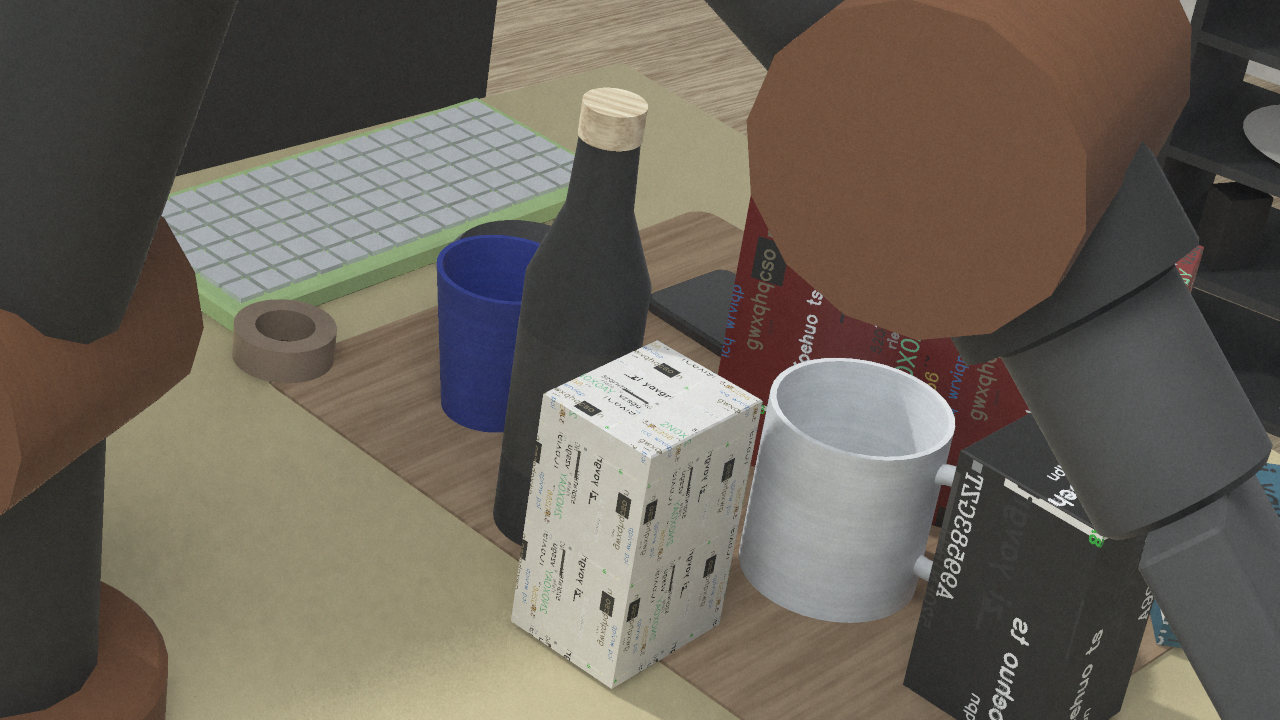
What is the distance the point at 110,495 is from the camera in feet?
4.078

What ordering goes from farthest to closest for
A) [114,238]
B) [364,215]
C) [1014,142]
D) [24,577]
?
[364,215] > [24,577] > [114,238] > [1014,142]

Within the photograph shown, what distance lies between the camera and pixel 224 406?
132.3 centimetres

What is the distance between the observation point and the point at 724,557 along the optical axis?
1192 mm

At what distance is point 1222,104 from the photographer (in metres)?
3.100

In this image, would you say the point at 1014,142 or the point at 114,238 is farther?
the point at 114,238

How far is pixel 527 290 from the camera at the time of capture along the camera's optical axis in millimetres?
1195

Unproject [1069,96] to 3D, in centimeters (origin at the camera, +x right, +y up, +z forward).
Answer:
(12.3, 7.6, 73.6)

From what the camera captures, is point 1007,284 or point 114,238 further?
point 114,238

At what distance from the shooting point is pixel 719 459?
1.147 metres

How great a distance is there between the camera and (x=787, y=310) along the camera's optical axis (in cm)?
129.1

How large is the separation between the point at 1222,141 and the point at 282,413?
6.280ft

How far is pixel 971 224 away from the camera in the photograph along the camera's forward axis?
0.760 metres

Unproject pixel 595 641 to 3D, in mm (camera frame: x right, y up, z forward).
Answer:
(-20, -128, 1162)

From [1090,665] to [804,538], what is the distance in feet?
0.493

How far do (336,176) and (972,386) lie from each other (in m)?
0.442

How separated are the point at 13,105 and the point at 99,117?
1.20 inches
